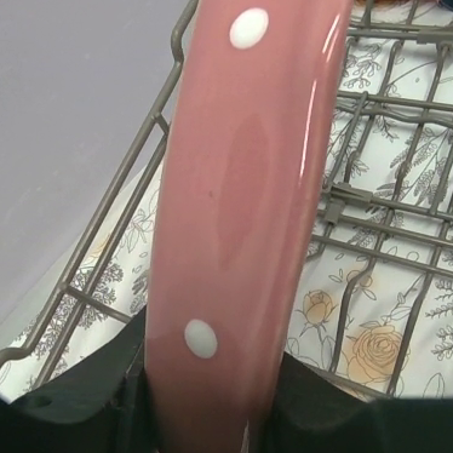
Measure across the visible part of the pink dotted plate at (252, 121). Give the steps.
Real size ≈ 2.6 cm
Opposite edges: (156, 214), (308, 241)
Apparent size = √((308 − 156)² + (241 − 214)²) = 154 px
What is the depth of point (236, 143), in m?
0.07
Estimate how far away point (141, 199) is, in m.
0.32
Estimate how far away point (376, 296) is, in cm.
25.0
